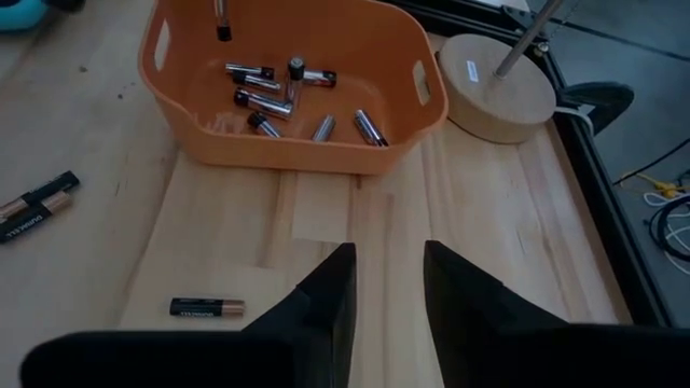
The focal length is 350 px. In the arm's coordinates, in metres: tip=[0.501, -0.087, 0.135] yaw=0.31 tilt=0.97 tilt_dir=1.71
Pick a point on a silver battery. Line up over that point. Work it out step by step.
Silver battery: at (327, 129)
Spot straight below the gripper: (311, 343)
Offset right in the image ~ 0.000 m
Offset up in the image ~ 0.169 m
Image right, in the arm's axes = (cos(yaw), sin(yaw)) = (cos(0.31), sin(0.31)) = (0.952, 0.305)
Image up, in the arm's axes = (-sin(yaw), cos(yaw)) = (-0.305, 0.952)
Move = offset right * image right + offset up * image up = 0.000 * (0.952, 0.305) + 0.169 * (-0.305, 0.952) = (-0.052, 0.161) m
New position = tip + move = (0.501, -0.087) + (-0.052, 0.161) = (0.449, 0.074) m
Distance to move = sqrt((-0.052)**2 + 0.161**2) = 0.169 m
Lined up before the move (within 0.02 m)? 0.169 >= 0.02, so no
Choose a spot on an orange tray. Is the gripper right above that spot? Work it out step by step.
Orange tray: at (356, 38)
Spot straight below the gripper: (311, 343)
Offset right in the image ~ 0.017 m
Offset up in the image ~ 0.255 m
Image right, in the arm's axes = (cos(yaw), sin(yaw)) = (cos(0.31), sin(0.31)) = (0.952, 0.305)
Image up, in the arm's axes = (-sin(yaw), cos(yaw)) = (-0.305, 0.952)
Move = offset right * image right + offset up * image up = 0.017 * (0.952, 0.305) + 0.255 * (-0.305, 0.952) = (-0.062, 0.248) m
New position = tip + move = (0.501, -0.087) + (-0.062, 0.248) = (0.439, 0.161) m
Distance to move = sqrt((-0.062)**2 + 0.248**2) = 0.256 m
Lined up (within 0.02 m)? 0.256 >= 0.02, so no
